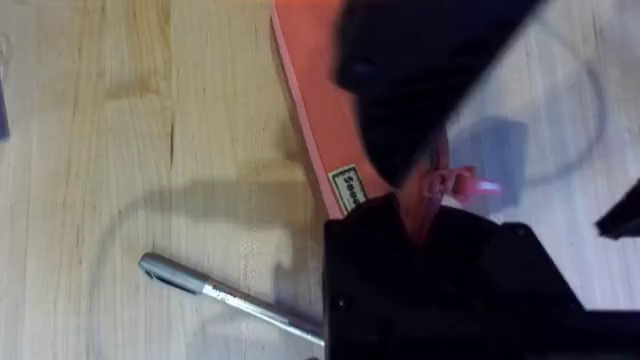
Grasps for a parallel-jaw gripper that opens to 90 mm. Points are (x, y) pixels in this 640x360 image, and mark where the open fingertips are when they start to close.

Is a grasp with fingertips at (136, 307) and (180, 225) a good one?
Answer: Yes

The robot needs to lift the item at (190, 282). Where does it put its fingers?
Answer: [[183, 309], [209, 258]]

